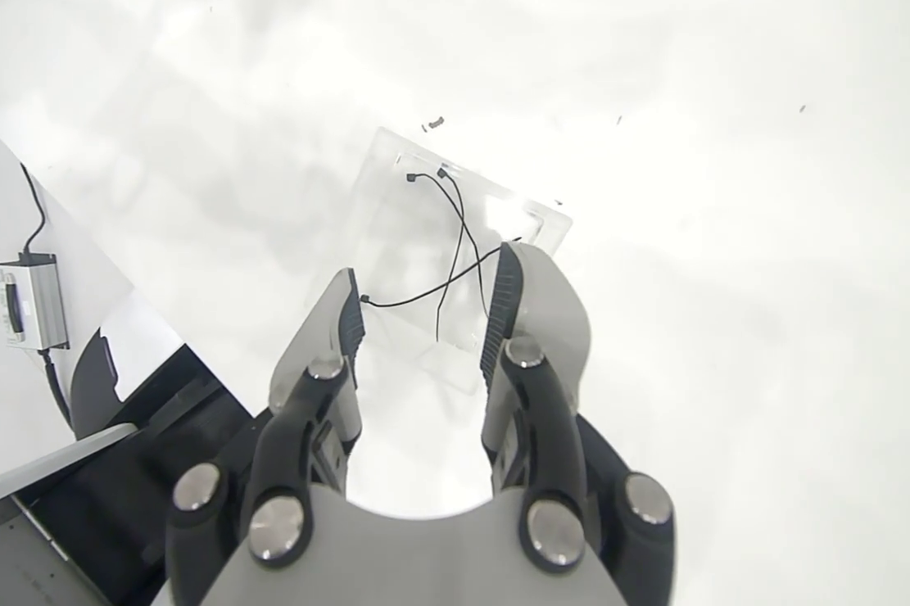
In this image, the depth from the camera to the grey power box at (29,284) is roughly 100.7 cm.
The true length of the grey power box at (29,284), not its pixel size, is 26.7 cm.
